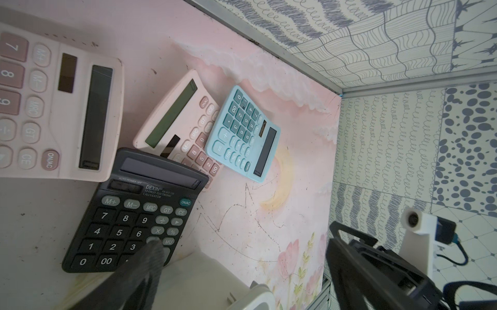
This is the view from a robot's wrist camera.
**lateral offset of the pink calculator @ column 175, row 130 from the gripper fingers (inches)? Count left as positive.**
+3.6

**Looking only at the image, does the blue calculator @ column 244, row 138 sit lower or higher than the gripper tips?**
higher

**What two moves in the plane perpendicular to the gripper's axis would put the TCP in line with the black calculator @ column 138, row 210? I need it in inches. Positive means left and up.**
(+5.2, -2.8)

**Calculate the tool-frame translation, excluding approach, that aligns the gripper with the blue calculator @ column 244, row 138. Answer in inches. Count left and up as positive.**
(+0.1, -1.2)

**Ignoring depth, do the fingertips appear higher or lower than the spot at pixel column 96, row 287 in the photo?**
higher

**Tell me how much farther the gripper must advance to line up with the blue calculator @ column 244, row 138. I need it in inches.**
8.7

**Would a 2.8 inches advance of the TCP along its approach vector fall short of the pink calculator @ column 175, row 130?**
yes

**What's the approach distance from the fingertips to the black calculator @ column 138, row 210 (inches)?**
3.9

